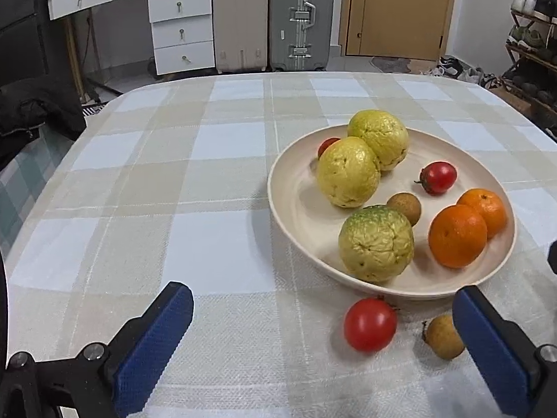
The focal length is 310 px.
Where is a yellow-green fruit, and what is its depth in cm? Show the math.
Pixel: (376, 239)
Edges: (339, 249), (413, 239)
Apparent size = sqrt((413 - 339)^2 + (249 - 239)^2) = 75 px
Real size: about 5.4 cm
Depth = focal length * real size / apparent size = 310 * 5.4 / 75 = 22.3 cm
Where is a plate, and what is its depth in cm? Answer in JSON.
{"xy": [311, 223], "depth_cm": 27.8}
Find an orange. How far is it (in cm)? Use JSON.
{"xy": [458, 232], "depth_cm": 22.5}
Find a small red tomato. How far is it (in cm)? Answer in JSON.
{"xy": [371, 321], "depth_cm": 18.4}
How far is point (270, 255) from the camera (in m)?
0.255
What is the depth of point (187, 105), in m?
0.465
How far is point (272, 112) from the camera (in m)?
0.457
